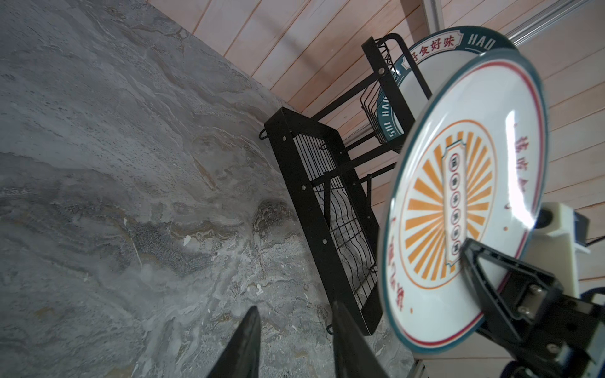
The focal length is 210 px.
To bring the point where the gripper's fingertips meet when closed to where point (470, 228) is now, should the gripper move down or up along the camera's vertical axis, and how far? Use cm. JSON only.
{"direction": "up", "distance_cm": 2.5}

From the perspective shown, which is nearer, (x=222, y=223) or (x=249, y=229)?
(x=222, y=223)

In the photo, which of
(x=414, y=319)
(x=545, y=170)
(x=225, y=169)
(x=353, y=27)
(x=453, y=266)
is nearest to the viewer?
(x=414, y=319)

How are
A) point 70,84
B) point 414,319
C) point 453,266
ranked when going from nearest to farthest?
point 414,319, point 453,266, point 70,84

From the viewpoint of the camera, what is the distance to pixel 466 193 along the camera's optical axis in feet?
0.545

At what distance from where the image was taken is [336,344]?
0.081 meters

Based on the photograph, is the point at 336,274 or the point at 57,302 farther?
the point at 336,274

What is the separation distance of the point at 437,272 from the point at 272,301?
8.74 inches

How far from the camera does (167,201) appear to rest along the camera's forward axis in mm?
250

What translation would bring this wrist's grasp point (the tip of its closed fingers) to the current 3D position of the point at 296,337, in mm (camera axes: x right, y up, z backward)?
(1, -148, -223)

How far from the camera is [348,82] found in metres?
0.628

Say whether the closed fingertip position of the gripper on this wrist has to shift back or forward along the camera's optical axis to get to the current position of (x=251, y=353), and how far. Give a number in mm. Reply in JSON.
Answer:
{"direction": "back", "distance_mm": 20}

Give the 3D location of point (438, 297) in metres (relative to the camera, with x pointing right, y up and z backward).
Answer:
(0.111, -0.075, -0.166)

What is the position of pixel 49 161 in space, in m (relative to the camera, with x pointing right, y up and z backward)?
(-0.218, 0.028, -0.187)

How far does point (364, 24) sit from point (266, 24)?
0.233 metres

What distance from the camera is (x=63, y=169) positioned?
19.2cm

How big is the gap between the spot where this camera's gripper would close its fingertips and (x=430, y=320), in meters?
0.124

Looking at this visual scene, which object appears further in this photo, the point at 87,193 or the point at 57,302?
the point at 87,193

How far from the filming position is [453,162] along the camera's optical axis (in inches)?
5.90

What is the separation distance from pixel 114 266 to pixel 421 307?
25.9cm

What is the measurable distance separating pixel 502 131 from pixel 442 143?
72 millimetres

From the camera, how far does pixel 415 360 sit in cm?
62.5

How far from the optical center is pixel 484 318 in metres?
0.185

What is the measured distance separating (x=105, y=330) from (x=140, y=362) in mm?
39

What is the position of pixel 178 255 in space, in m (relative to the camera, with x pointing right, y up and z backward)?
(-0.132, -0.064, -0.237)

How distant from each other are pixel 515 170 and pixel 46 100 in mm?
436

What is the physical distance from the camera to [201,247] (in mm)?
261
